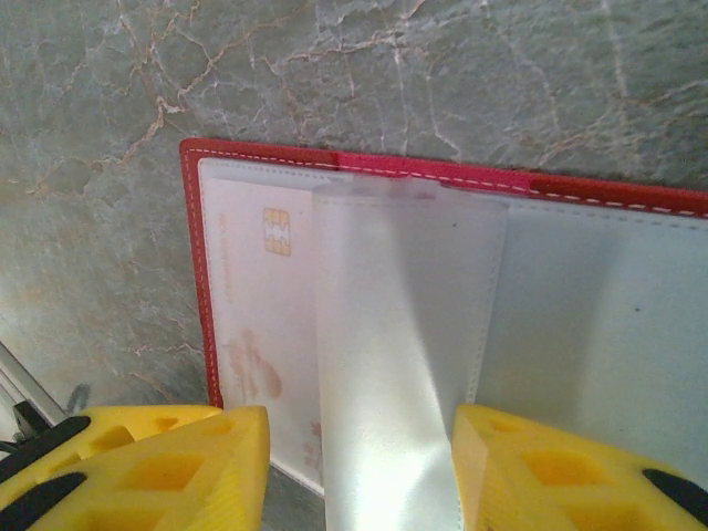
**Question:** Using the camera on my hand, how far up or down is the translucent pocket leaf at (398, 354) from where I point?
**Answer:** up by 0.7 inches

**Question:** Should the jaws be shifted right to match up with the holder at (199, 277)?
**Answer:** nope

**Question:** If the gripper moves 1 inch in the direction it points, is it still short of the holder at (199, 277), or not?
**Answer:** yep

**Question:** how far sideways is the translucent pocket leaf at (398, 354) from the tool tip
**Answer:** right by 0.3 inches

**Question:** Please tell me the depth of the translucent pocket leaf at (398, 354) as seen from the camera.
**Answer:** roughly 3.5 inches

